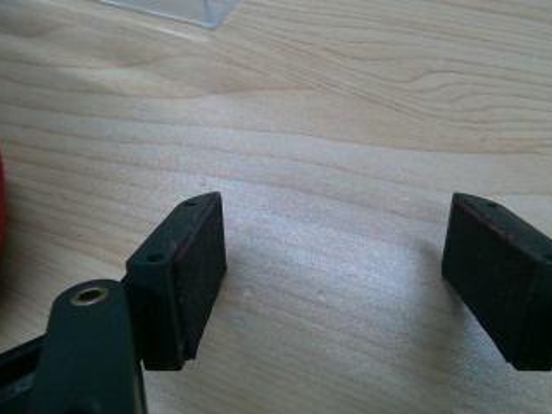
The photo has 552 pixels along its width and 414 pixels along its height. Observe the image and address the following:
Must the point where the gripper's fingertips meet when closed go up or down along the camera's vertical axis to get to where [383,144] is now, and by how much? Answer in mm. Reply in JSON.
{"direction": "up", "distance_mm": 25}

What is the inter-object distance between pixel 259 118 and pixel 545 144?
99 mm

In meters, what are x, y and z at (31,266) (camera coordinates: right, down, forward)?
(-0.070, 0.017, 0.110)

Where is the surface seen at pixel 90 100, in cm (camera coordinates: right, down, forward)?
(-6.8, -3.9, 14.0)

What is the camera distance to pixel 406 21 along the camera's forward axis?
0.506ft

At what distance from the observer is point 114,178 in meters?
0.123

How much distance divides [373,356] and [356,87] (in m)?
0.094

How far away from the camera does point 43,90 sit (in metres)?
0.144

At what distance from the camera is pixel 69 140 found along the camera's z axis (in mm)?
132

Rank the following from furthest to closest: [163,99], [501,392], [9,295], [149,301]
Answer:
[163,99] → [9,295] → [501,392] → [149,301]

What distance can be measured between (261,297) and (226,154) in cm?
5.0

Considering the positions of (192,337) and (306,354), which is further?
(306,354)

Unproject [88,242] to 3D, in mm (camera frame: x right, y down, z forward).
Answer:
(-55, 10, 113)

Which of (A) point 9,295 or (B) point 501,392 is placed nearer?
(B) point 501,392

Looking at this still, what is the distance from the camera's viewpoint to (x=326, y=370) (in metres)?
0.092

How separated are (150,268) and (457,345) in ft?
0.255

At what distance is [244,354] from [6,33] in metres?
0.166

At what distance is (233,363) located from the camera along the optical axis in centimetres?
9.4

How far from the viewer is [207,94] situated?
0.139m

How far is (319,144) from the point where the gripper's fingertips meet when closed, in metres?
0.030

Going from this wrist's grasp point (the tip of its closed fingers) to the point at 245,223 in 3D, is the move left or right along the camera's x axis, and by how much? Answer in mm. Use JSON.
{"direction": "left", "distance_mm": 25}

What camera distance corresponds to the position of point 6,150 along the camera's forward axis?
13.1 centimetres

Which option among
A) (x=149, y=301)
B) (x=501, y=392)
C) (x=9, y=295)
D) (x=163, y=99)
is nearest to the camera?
(x=149, y=301)

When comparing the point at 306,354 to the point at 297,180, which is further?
the point at 297,180

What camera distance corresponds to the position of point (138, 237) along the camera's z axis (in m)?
0.113

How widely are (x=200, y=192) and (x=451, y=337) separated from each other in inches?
3.26

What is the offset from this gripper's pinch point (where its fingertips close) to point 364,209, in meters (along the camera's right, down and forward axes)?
(0.011, -0.003, 0.003)
